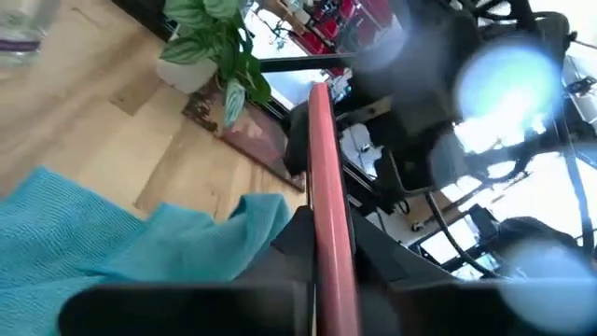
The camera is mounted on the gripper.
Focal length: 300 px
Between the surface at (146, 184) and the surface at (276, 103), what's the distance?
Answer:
around 32.9 centimetres
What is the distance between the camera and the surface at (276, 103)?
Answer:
around 56.3 centimetres
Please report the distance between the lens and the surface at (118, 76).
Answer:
around 34.9 centimetres
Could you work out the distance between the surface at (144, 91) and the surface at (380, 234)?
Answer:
around 37.3 centimetres
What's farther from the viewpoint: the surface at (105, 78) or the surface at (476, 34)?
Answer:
the surface at (105, 78)
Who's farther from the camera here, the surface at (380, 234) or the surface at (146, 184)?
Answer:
the surface at (146, 184)
